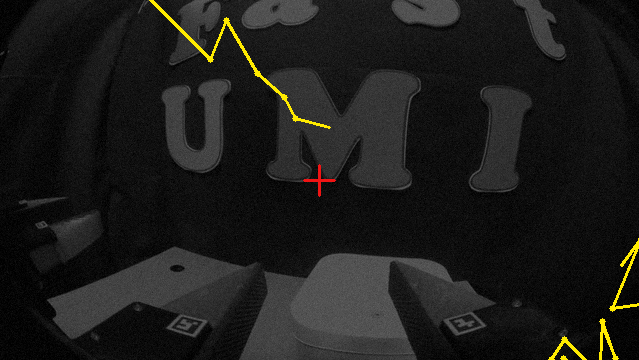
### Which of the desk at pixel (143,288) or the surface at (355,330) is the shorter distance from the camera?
the surface at (355,330)

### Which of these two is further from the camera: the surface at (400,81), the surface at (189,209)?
the surface at (189,209)

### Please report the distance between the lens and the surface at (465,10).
37.1 cm

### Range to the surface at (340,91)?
50.1 cm

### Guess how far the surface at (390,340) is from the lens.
21.1 cm

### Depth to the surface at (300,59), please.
50.2 cm

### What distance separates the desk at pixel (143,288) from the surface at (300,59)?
85.0 cm

